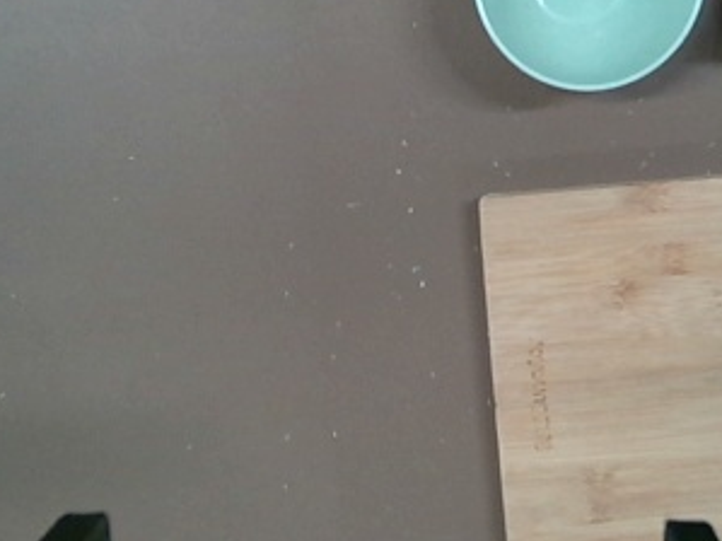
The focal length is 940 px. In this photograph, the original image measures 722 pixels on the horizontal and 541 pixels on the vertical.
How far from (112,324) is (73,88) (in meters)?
0.142

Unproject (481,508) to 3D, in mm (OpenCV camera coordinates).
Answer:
(75, 145, 580)

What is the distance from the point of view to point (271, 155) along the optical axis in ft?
1.797

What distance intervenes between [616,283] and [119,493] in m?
0.331

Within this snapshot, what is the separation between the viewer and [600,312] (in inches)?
21.01

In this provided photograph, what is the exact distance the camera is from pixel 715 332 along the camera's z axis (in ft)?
1.734

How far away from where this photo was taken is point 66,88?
1.814 ft

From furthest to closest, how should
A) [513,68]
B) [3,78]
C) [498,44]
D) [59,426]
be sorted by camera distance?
[59,426] > [3,78] > [513,68] > [498,44]

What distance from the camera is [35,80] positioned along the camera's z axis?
0.554 meters

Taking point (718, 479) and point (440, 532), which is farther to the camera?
point (440, 532)

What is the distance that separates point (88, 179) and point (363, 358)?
193 mm

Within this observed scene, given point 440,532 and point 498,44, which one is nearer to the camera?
point 498,44

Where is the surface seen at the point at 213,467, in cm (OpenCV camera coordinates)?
(-8.8, 12.0, 59.4)

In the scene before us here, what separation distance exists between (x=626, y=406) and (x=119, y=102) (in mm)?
345

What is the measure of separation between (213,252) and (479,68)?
0.621 feet

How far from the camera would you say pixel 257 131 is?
54.6cm

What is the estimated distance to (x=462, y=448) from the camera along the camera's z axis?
573 mm

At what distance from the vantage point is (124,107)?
552 millimetres

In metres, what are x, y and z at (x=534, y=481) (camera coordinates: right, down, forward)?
(0.105, 0.126, 0.562)

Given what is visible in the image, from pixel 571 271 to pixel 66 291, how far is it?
0.299 metres

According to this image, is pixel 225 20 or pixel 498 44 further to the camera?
pixel 225 20

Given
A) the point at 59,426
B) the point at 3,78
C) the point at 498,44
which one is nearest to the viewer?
the point at 498,44

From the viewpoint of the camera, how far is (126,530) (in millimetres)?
610
